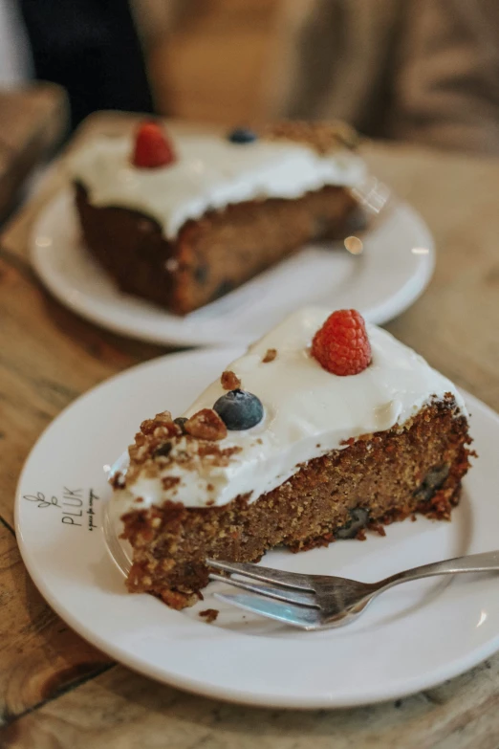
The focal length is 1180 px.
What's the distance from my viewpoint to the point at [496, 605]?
Roughly 14.3 in.

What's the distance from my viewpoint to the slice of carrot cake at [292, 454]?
Roughly 15.1 in.

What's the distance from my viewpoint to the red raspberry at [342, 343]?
Roughly 15.6 in.

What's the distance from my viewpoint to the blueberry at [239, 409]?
Roughly 14.9 in.

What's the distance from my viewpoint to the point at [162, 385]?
Roughly 17.5 in.

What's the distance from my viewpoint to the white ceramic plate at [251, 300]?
Roughly 20.9 in.

